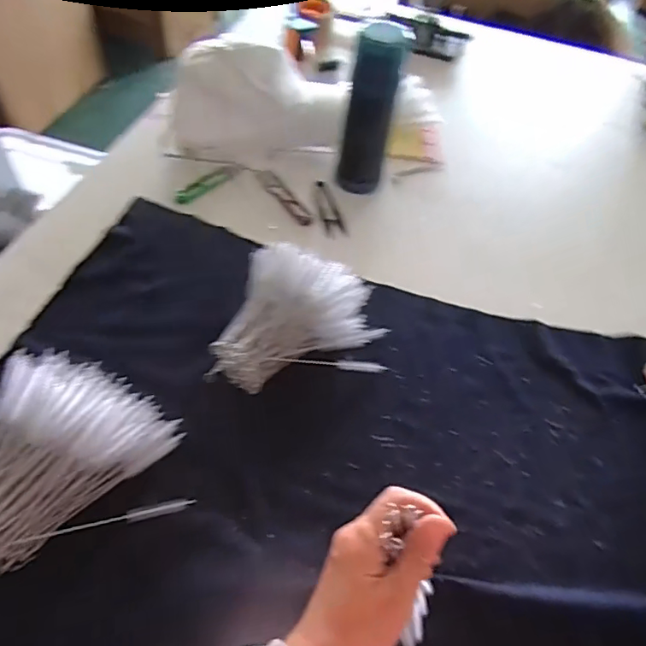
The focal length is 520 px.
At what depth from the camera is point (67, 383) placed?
1.317 feet

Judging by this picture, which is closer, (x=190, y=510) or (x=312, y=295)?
(x=190, y=510)

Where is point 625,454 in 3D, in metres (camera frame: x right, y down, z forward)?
(0.284, 0.123, 0.487)

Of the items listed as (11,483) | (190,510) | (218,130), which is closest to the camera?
(11,483)

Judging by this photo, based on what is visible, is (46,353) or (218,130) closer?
(46,353)

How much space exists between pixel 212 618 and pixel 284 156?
57.1cm

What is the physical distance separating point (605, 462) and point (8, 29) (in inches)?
73.34

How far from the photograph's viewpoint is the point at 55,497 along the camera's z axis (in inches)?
15.43

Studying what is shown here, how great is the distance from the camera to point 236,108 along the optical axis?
0.657 meters

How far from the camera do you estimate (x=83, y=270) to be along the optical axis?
55.9 centimetres

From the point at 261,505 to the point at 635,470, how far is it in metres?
0.339

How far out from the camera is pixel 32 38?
1.604m

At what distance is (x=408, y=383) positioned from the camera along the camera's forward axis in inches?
20.62

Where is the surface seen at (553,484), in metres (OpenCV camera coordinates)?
(0.217, 0.151, 0.488)

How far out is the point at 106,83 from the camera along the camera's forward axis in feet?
6.268

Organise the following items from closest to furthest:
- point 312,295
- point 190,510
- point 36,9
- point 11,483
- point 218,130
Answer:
point 11,483 → point 190,510 → point 312,295 → point 218,130 → point 36,9

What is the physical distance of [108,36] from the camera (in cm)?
185.2

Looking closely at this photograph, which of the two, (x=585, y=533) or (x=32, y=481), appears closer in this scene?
(x=32, y=481)

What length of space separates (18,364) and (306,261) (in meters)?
0.271

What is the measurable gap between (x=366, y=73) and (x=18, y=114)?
1460mm

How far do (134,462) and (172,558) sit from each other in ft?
0.269

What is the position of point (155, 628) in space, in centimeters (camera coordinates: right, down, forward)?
(-12.6, 23.0, 39.1)

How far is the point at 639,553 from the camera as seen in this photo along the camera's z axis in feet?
1.441
